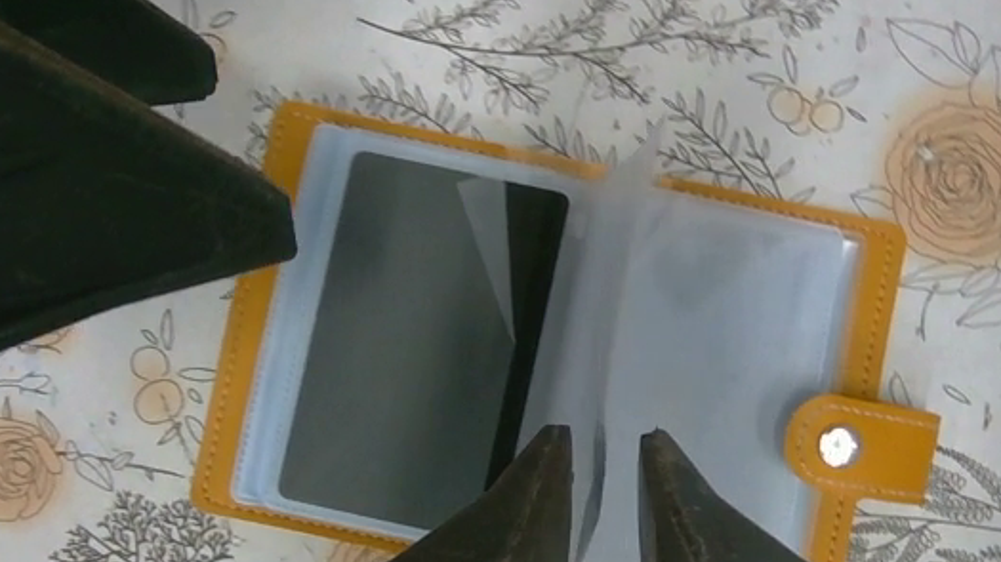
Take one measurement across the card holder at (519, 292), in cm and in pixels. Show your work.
True span ≈ 16.9 cm
Edge pixels: (237, 284), (934, 434)
Span in pixels = √((934 - 237)² + (434 - 284)²) = 713 px
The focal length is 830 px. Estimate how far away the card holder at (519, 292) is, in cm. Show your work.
Depth = focal length × true span / span in pixels = 830 × 16.9 / 713 = 19.7 cm
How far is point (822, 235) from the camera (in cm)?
19.5
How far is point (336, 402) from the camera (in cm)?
19.5
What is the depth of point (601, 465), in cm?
20.2
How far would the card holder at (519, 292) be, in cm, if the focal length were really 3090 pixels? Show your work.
Depth = focal length × true span / span in pixels = 3090 × 16.9 / 713 = 73.2 cm
